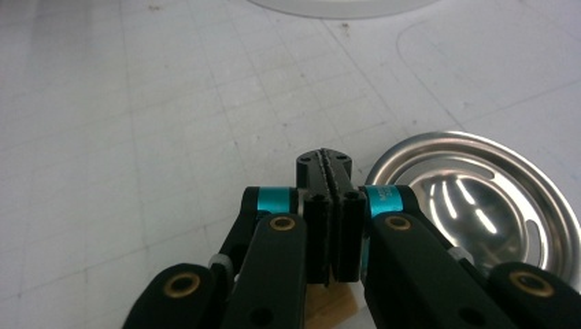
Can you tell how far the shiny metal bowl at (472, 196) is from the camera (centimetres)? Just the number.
12.2

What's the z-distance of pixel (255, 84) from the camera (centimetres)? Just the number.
16.5

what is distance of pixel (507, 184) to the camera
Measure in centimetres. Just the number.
12.3

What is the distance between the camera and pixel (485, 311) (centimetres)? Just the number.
4.4

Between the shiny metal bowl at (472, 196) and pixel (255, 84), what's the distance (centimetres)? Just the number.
11.9

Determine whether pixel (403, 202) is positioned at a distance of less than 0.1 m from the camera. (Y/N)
Y.

